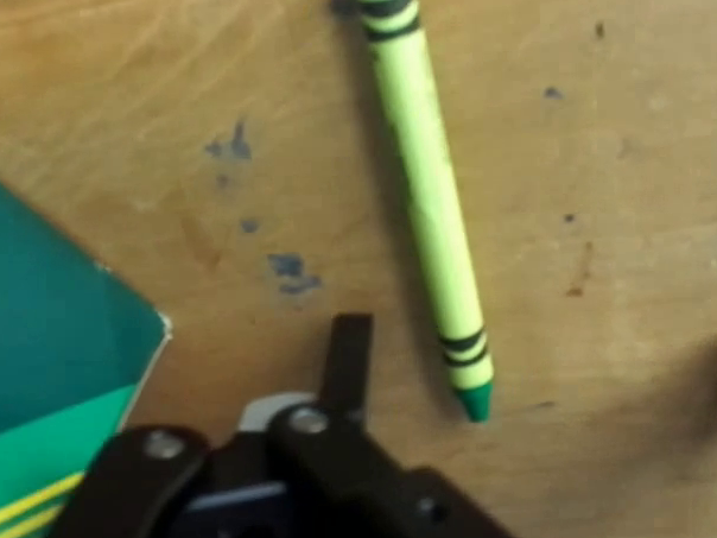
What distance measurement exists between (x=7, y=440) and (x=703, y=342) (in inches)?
4.66

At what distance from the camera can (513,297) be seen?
159 millimetres

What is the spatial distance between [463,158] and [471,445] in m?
0.062

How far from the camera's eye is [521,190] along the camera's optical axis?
14.8 cm

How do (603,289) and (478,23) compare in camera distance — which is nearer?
(478,23)

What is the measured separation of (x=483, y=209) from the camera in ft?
0.495

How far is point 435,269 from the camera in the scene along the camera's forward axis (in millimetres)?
150

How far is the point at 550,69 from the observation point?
13.8 centimetres

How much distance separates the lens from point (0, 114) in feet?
0.498

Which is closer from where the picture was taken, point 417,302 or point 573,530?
point 417,302

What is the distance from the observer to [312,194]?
15.3cm

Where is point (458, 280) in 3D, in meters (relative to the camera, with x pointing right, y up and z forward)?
(0.017, -0.002, 0.150)

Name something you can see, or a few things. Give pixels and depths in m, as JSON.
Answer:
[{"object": "desk", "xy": [638, 132], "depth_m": 0.141}, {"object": "green crayon", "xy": [430, 179], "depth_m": 0.141}]

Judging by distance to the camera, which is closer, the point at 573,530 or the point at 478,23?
the point at 478,23

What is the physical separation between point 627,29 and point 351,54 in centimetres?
4.3

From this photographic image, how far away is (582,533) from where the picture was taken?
185 mm

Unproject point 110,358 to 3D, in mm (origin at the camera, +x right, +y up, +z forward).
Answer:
(-41, -15, 148)

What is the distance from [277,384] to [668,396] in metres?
0.076
